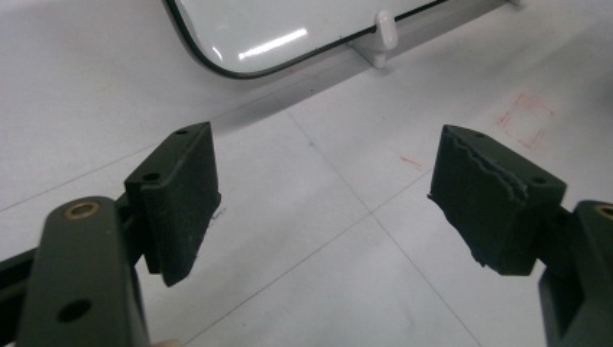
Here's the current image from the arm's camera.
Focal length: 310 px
- distance camera pixel 310,230
(in cm)
- 15.1 centimeters.
- I'd like the distance from the camera to pixel 545,298. (in cm)
- 7.0 centimeters.
- Is pixel 339,185 out past 6.7 centimeters from the camera?
- Yes.
- How far does the camera sit from pixel 219,116 (cm)?
- 17.8 centimeters.
- Could you work out the distance between pixel 164,245 and pixel 545,298 (cm)?
- 8.8 centimeters.
